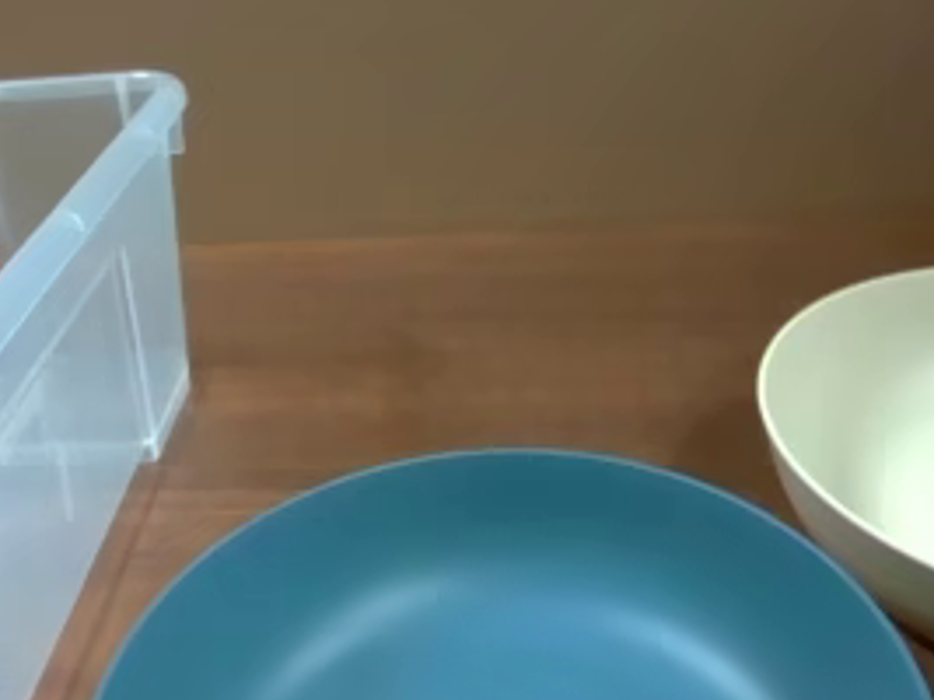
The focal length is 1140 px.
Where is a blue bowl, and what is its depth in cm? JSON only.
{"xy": [512, 673], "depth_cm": 33.7}
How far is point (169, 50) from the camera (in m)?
0.602
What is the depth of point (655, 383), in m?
0.476
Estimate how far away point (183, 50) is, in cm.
60.1
